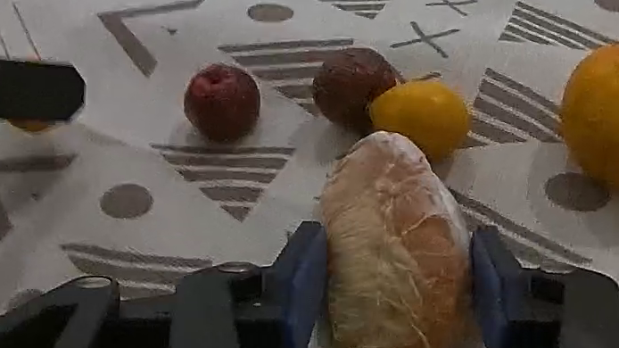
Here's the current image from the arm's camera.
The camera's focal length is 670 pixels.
Input: Is the dark brown fruit @ 351,85 too big across to fit between gripper fingers set to 4cm? Answer in JSON.
Output: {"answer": false}
Input: As the camera sees it, how much left or right, up or down, and forward or back does the dark brown fruit @ 351,85 need to travel to get to the red fruit @ 221,102? Report lengths in cm. Use signs: + is left and up and forward. Answer in JSON.
Output: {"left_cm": 4.1, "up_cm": -0.5, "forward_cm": 0.3}
Input: To be centred horizontally in the shot, must the small yellow fruit @ 422,119 move to the right or to the left? Answer in JSON.
Output: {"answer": "left"}
